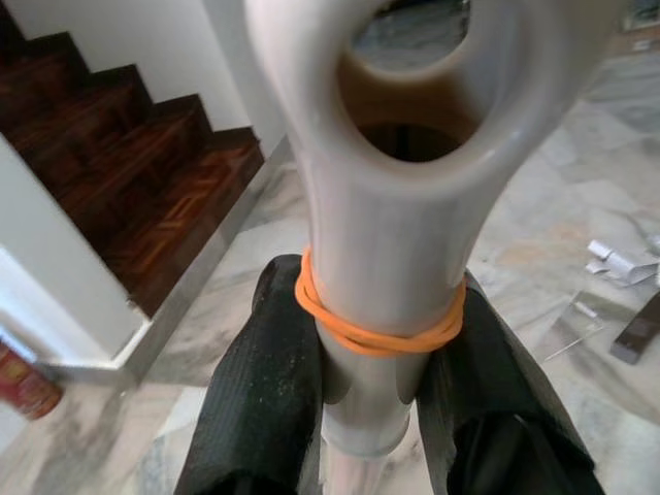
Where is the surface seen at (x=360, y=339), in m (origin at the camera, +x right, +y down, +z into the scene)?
(0.004, 0.013, 0.060)

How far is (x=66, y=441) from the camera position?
1.059 metres

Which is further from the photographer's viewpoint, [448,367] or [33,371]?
[33,371]

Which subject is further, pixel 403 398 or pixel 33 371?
pixel 33 371

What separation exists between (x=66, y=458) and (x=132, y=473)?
217 mm

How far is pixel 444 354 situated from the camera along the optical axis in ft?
0.237

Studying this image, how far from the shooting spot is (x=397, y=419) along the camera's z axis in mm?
88

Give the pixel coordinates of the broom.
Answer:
(375, 258)

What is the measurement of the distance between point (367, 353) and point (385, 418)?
30 millimetres

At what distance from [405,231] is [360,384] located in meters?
0.029

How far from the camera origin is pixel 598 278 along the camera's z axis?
101.0 centimetres

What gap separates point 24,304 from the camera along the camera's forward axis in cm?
98.9

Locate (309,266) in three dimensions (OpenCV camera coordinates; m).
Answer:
(-0.003, 0.003, 0.062)

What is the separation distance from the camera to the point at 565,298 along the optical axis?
99.2cm

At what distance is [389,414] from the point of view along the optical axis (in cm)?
8.4

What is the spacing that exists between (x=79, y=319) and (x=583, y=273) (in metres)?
1.221

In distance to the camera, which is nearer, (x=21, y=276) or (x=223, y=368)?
(x=223, y=368)

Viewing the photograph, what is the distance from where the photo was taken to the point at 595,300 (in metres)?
0.967
